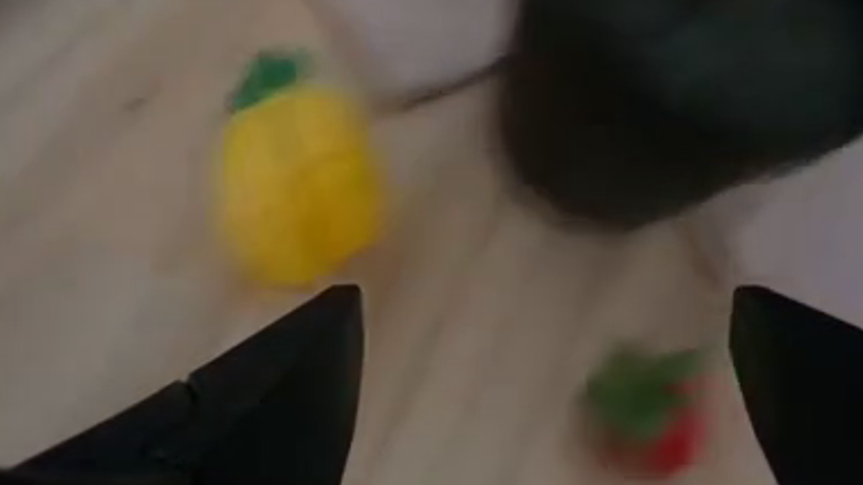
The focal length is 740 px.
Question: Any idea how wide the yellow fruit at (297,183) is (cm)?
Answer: 4.3 cm

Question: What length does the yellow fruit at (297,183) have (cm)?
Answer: 7.2 cm

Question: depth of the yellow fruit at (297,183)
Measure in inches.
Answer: 7.6 in

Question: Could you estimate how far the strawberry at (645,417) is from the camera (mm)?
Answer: 207 mm

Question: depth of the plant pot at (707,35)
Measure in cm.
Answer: 19.4 cm

